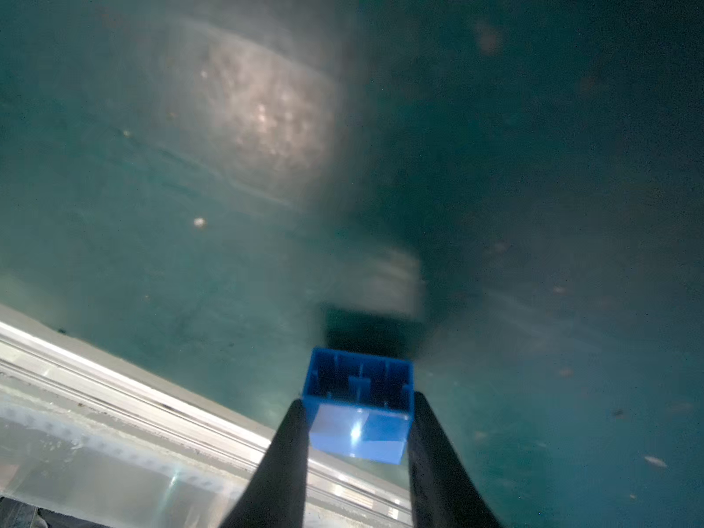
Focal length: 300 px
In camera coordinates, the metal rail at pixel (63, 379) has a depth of 0.152 m.
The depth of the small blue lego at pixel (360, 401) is 0.087 m.
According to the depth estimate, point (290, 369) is 0.117 m from the camera.
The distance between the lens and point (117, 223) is 0.079 m.
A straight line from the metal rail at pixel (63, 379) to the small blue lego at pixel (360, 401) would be 0.163 m long.
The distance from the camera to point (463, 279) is 0.077 m.
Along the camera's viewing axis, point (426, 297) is 0.083 m out.
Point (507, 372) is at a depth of 0.102 m.
